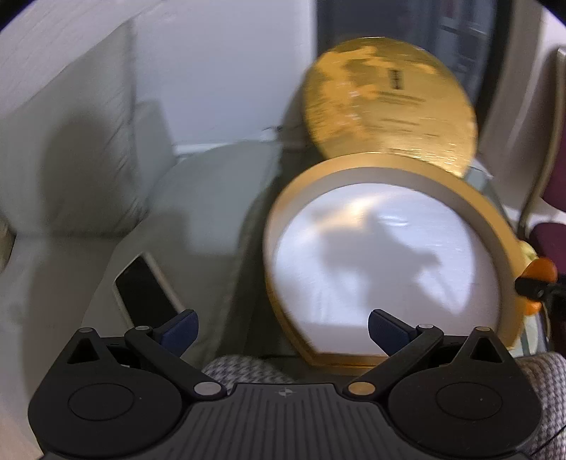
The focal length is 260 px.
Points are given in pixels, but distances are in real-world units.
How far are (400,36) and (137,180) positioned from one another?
0.680 meters

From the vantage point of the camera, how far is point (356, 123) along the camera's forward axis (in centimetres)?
43.5

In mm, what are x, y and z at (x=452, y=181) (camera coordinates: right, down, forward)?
(282, -113, 375)

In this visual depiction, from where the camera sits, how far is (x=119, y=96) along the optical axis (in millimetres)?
372

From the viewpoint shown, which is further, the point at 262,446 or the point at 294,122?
the point at 294,122

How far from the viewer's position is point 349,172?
42.1 centimetres

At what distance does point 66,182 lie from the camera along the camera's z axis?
42.3 centimetres

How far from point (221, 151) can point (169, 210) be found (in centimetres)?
17.3

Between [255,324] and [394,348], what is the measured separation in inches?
10.51

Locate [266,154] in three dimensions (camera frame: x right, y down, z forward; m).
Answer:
(-0.042, -0.189, 0.508)

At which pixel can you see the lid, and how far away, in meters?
(385, 105), 0.425 meters

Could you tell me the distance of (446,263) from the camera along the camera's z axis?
34.7cm

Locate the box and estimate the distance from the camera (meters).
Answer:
[491,226], 0.330 meters

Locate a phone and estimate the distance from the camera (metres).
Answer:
(145,289), 0.341 metres

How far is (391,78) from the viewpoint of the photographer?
0.414 meters

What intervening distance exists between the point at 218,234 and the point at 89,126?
1.174 ft

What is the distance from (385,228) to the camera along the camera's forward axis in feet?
1.275

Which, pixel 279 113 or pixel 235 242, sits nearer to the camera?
pixel 235 242

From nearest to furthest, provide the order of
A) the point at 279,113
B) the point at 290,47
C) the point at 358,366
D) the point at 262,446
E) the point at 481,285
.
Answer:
the point at 262,446, the point at 358,366, the point at 481,285, the point at 290,47, the point at 279,113

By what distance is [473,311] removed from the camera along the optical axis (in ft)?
0.972
